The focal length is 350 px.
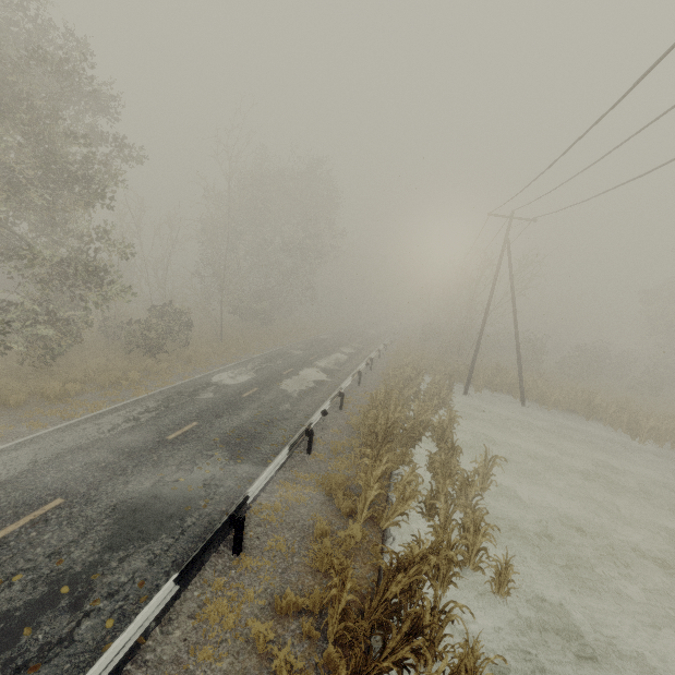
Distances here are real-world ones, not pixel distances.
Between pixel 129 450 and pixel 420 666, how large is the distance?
361 inches

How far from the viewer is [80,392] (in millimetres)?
15066

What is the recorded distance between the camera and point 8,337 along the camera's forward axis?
20.2m

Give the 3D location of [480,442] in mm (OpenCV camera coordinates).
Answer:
(6984, 5122, 17092)

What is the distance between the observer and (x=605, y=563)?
9874 millimetres

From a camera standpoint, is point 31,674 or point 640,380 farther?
point 640,380

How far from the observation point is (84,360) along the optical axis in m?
19.2

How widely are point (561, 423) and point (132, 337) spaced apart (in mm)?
26278

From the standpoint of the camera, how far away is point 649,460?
17321mm

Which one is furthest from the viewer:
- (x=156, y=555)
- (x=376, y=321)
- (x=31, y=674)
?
(x=376, y=321)

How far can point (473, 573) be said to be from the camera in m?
8.39

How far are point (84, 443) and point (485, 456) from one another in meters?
12.8

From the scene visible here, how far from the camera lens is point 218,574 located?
277 inches

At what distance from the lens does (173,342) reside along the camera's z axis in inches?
978

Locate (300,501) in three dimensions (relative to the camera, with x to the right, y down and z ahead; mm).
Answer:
(-1032, 4554, 9747)

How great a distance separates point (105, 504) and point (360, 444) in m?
8.48

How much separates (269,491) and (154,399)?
25.7 ft

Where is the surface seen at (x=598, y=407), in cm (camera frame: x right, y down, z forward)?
(1714, 459, 2296)

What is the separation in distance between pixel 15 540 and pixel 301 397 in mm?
11726

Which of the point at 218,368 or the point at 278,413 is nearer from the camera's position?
the point at 278,413

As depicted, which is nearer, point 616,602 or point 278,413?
point 616,602

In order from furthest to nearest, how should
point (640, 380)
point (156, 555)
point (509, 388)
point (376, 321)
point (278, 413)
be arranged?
point (376, 321) → point (640, 380) → point (509, 388) → point (278, 413) → point (156, 555)

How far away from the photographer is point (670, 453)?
18.6 metres
